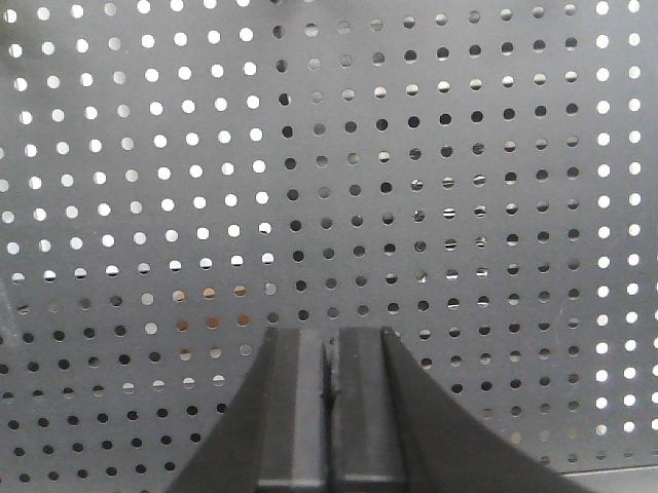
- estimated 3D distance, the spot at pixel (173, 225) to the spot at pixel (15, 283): 9 cm
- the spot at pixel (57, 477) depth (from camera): 28 cm
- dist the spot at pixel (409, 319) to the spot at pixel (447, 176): 8 cm
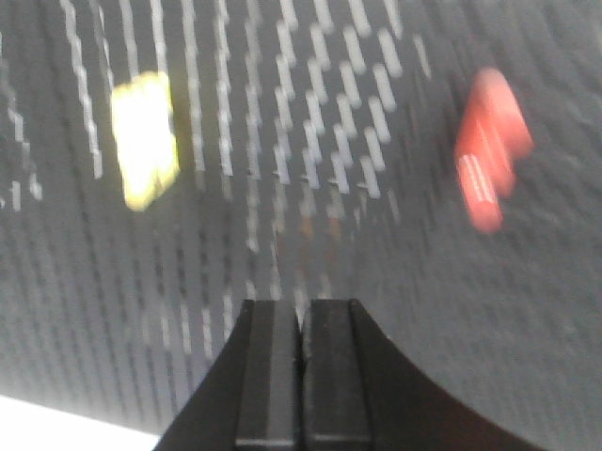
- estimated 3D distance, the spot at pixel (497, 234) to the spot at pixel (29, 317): 36 cm
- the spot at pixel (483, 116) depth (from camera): 23 cm
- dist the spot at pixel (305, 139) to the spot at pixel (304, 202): 4 cm
